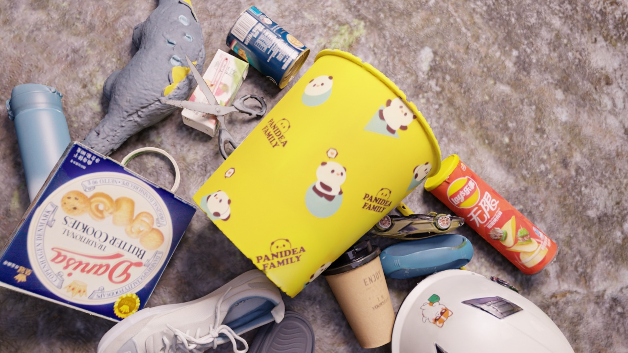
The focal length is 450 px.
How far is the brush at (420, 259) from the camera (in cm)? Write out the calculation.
Edges: (381, 265), (473, 248)
Actual size across the view: about 13.8 cm
Size in pixels = sqrt((473 - 381)^2 + (265 - 248)^2) = 94 px
Distance = focal length * actual size / size in pixels = 450 * 13.8 / 94 = 66.1 cm
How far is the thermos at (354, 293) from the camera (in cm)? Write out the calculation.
Edges: (343, 253), (389, 342)
Actual size across the view: about 14.3 cm
Size in pixels = sqrt((389 - 343)^2 + (342 - 253)^2) = 100 px
Distance = focal length * actual size / size in pixels = 450 * 14.3 / 100 = 64.3 cm
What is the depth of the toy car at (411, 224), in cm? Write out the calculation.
Edges: (371, 229), (463, 224)
Actual size across the view: about 13.7 cm
Size in pixels = sqrt((463 - 371)^2 + (229 - 224)^2) = 92 px
Distance = focal length * actual size / size in pixels = 450 * 13.7 / 92 = 67.0 cm
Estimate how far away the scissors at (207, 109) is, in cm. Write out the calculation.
Edges: (185, 55), (257, 116)
Actual size across the view: about 13.6 cm
Size in pixels = sqrt((257 - 185)^2 + (116 - 55)^2) = 94 px
Distance = focal length * actual size / size in pixels = 450 * 13.6 / 94 = 65.1 cm
